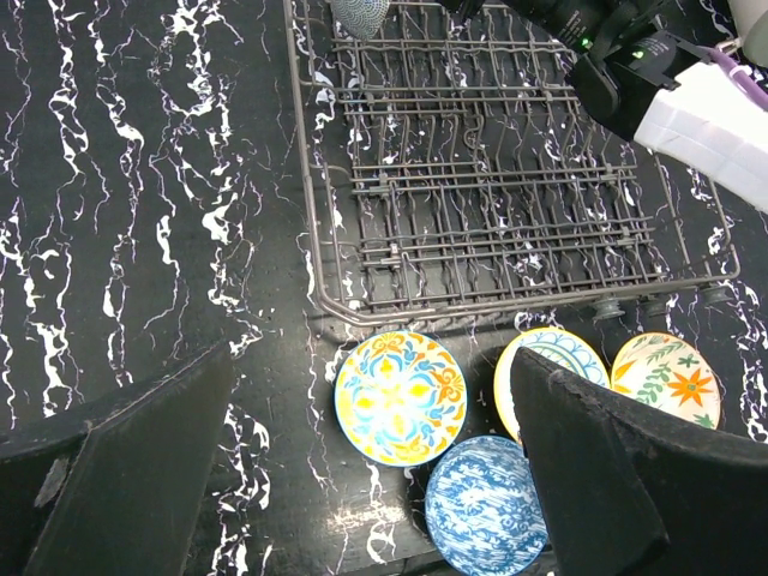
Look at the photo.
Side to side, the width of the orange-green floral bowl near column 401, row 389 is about 12.0 cm.
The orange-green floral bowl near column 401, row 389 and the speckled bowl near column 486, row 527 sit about 15.3 cm from each other.
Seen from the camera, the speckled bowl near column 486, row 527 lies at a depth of 44.5 cm.
